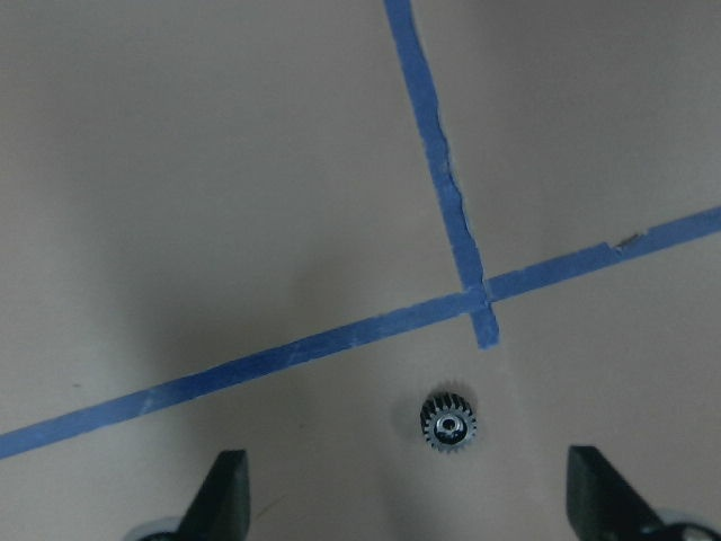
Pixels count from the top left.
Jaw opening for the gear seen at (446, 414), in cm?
2.1 cm
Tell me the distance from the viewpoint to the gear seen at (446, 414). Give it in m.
0.209 m
